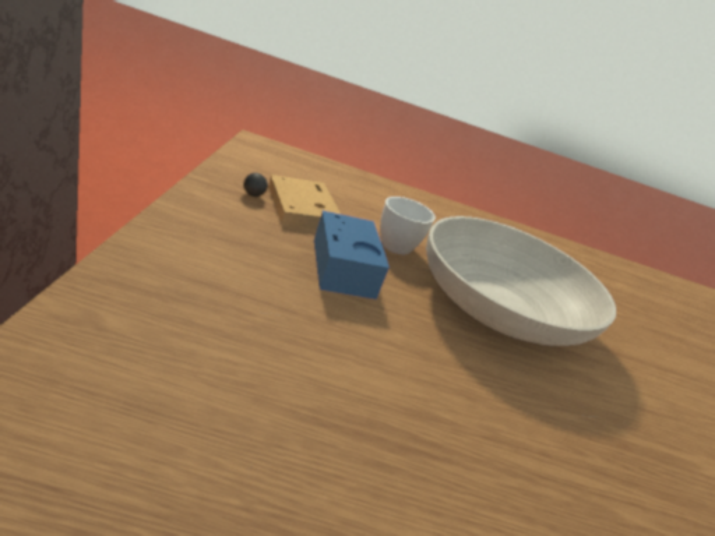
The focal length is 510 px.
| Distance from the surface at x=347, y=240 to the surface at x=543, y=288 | 0.322 m |
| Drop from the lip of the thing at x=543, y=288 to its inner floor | 0.066 m |
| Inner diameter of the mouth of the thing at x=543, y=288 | 0.250 m |
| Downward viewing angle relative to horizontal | 30° |
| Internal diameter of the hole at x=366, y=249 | 0.037 m |
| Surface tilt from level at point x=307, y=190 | 1° |
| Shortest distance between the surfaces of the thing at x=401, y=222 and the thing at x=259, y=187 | 0.176 m |
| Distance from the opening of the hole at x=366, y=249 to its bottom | 0.006 m |
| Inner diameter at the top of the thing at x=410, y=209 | 0.072 m |
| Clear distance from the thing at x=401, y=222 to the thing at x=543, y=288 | 0.009 m |
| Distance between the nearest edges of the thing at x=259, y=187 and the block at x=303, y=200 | 0.012 m |
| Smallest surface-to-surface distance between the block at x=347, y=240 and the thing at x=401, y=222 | 0.029 m |
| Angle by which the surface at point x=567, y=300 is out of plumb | 53° |
